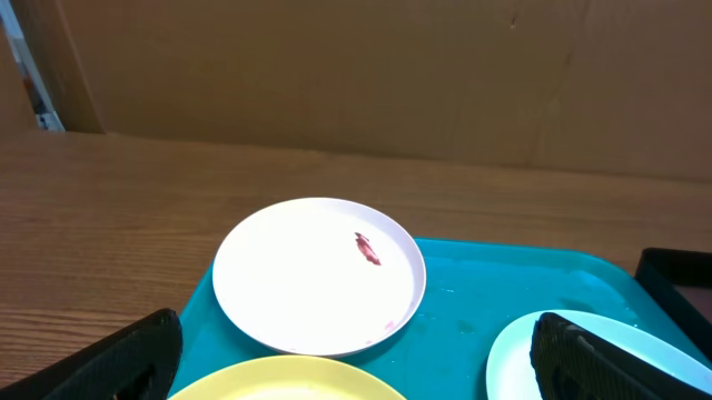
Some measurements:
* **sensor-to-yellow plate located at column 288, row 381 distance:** 240 mm
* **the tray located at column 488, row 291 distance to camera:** 342 mm
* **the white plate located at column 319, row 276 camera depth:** 339 mm
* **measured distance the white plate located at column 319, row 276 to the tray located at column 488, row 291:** 161 mm
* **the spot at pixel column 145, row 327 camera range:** 81 mm
